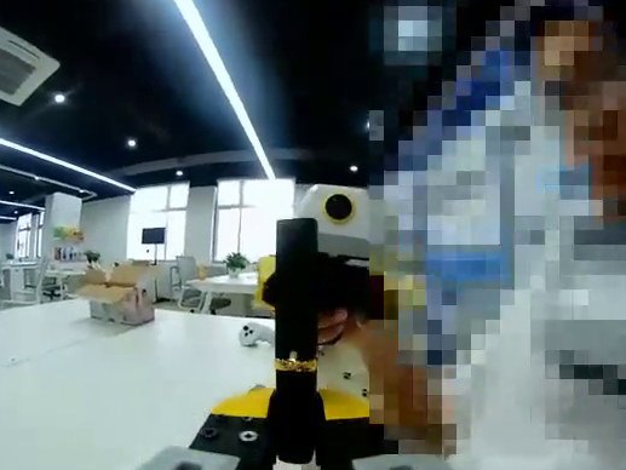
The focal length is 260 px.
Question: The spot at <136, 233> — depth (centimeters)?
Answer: Around 484.9 cm.

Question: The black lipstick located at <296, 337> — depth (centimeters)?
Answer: Around 9.0 cm.

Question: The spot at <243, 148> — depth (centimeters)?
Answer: Around 426.2 cm.

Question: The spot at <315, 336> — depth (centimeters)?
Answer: Around 9.2 cm.

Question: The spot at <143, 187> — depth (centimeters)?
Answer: Around 503.0 cm.

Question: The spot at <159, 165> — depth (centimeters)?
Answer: Around 423.2 cm.

